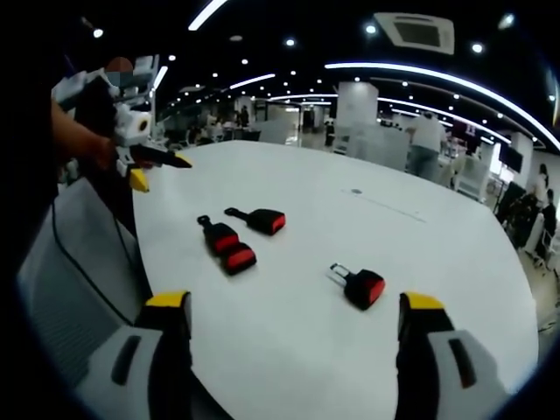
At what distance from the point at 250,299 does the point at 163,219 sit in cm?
33.0

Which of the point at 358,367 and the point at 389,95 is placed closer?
the point at 358,367

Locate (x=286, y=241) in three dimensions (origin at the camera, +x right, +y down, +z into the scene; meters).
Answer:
(0.000, 0.049, 0.347)

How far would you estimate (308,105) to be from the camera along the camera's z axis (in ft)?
17.74

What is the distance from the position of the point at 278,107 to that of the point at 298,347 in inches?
257.41

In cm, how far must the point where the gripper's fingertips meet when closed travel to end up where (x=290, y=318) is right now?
10.4

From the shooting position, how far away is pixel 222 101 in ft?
17.20

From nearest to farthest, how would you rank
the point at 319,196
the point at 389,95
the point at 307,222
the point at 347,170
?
the point at 307,222 < the point at 319,196 < the point at 347,170 < the point at 389,95

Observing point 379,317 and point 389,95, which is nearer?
point 379,317

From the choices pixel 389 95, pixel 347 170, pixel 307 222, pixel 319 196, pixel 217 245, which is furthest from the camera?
pixel 389 95

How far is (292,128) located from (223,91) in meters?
2.81

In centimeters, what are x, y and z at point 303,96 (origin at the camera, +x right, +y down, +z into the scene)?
(57.6, -405.2, 539.2)

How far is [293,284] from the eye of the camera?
25.6cm

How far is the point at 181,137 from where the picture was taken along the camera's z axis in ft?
14.81

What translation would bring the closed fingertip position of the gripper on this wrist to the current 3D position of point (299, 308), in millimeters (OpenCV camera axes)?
(13, 60, 94)

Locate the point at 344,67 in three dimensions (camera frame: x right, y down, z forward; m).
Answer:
(1.603, -4.077, 3.732)

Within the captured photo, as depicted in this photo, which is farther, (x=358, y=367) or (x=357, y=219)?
(x=357, y=219)

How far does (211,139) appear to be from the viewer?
5075mm

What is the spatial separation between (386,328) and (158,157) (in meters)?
0.48

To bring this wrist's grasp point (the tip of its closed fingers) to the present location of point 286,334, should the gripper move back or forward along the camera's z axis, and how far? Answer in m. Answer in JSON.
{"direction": "forward", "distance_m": 0.060}

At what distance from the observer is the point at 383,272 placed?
0.895 ft

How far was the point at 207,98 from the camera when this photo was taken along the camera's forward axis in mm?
4937

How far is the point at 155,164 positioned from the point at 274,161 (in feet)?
2.20

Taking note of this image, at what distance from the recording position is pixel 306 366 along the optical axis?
0.488ft

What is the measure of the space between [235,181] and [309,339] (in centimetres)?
57.0

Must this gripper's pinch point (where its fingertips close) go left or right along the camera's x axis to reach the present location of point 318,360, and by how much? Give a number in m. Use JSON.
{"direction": "right", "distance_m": 0.032}

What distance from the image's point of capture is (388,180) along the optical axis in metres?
0.74
